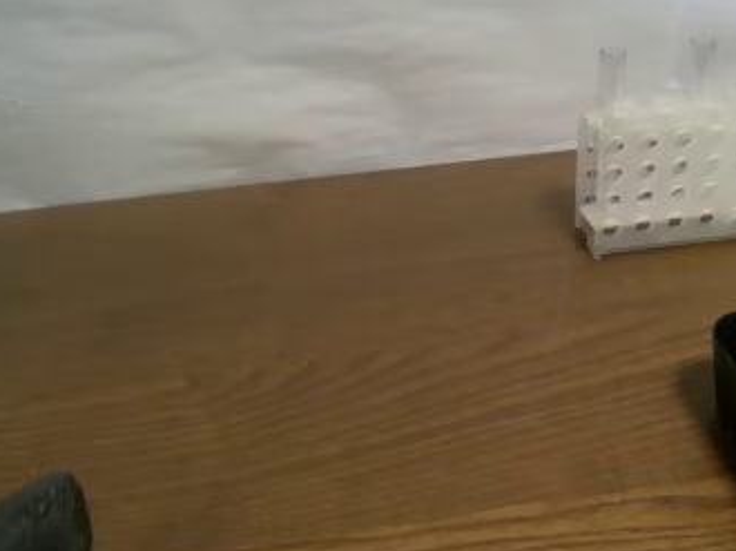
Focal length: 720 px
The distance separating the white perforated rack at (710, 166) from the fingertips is 42.6 cm.
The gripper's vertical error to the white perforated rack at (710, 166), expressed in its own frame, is 8.3 cm down.
